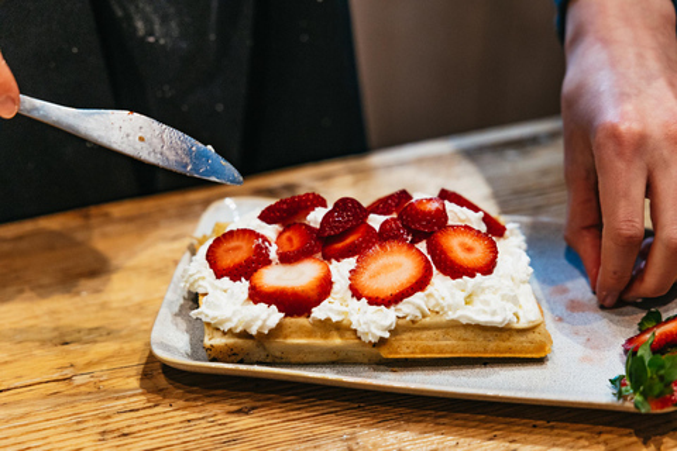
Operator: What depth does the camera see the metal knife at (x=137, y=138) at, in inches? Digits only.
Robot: 15.4
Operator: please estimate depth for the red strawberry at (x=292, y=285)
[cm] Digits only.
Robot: 39.7
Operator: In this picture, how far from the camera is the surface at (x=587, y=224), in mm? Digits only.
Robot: 448
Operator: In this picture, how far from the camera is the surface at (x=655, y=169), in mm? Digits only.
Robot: 395
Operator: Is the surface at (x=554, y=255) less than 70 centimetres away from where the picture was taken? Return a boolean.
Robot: true
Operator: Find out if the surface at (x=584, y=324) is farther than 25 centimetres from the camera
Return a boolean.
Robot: true
